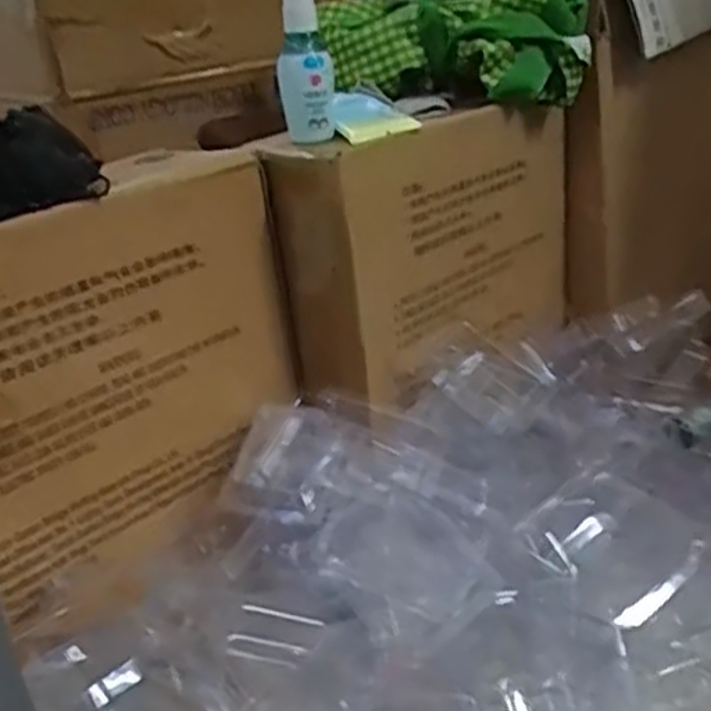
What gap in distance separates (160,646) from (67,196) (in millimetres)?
274

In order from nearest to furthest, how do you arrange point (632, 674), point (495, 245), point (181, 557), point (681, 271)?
point (632, 674)
point (181, 557)
point (495, 245)
point (681, 271)

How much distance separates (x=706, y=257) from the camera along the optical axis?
86.1 cm

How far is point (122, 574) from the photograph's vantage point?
1.829 feet

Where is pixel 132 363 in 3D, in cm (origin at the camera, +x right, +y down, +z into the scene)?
(-14.6, 0.5, 56.3)

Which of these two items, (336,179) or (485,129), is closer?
(336,179)

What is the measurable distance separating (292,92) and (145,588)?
351 millimetres

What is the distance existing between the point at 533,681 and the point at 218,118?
59.1 cm

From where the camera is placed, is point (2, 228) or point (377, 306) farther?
point (377, 306)

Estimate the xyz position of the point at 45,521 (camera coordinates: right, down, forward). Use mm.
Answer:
(-193, 103, 536)

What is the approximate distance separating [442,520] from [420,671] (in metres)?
0.133

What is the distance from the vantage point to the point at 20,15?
774mm

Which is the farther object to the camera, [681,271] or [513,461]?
[681,271]

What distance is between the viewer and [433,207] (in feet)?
2.155

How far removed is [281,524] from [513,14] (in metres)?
0.426

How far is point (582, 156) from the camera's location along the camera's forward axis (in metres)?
0.757

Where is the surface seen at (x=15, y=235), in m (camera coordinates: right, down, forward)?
(-0.194, -0.069, 0.489)

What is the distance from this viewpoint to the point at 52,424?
525 millimetres

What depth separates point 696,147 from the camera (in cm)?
81.5

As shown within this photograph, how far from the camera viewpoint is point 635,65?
73.9 centimetres

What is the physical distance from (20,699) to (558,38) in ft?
1.906

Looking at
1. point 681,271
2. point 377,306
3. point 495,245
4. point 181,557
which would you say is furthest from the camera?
point 681,271

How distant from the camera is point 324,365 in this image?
2.103 ft
